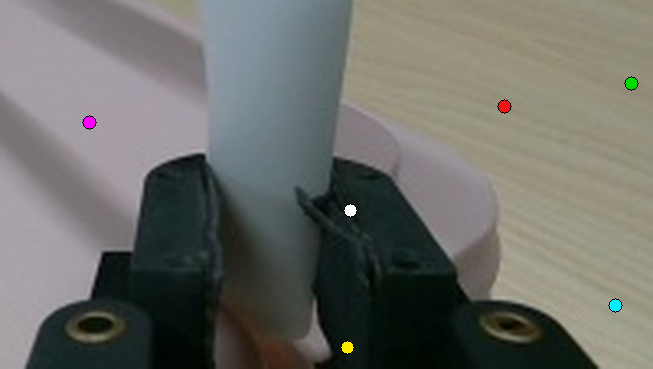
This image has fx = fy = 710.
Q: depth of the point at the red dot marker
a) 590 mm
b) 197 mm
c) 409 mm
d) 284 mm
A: c
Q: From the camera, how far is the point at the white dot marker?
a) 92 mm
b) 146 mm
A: a
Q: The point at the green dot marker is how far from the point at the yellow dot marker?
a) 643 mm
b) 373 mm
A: b
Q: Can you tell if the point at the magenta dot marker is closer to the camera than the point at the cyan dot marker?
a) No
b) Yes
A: b
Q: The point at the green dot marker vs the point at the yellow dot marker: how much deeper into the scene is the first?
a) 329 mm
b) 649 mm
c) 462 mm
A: a
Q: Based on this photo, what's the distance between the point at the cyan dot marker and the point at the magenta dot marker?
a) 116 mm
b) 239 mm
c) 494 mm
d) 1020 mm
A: b
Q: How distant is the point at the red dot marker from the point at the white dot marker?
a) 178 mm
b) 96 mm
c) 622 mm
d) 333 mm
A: d
